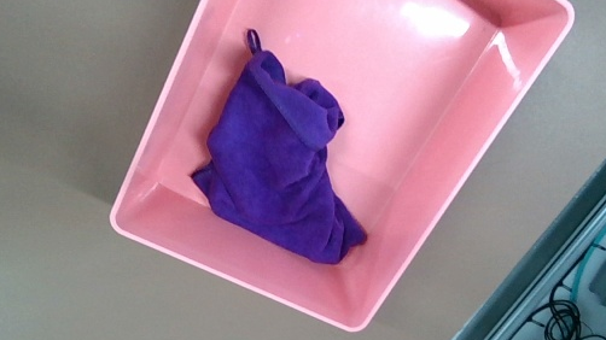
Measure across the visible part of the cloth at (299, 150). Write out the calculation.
Real size ≈ 16.2 cm
Edges: (261, 236), (327, 91)
Size in the image = √((327 - 261)² + (236 - 91)²) = 159 px
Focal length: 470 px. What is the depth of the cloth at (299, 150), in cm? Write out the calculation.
Distance from the camera = focal length × real size / size in the image = 470 × 16.2 / 159 = 47.9 cm
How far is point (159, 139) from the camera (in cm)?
39.4
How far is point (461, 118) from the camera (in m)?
0.430
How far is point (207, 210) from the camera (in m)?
0.473
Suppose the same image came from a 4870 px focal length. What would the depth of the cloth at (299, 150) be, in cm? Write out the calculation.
Distance from the camera = focal length × real size / size in the image = 4870 × 16.2 / 159 = 496.2 cm
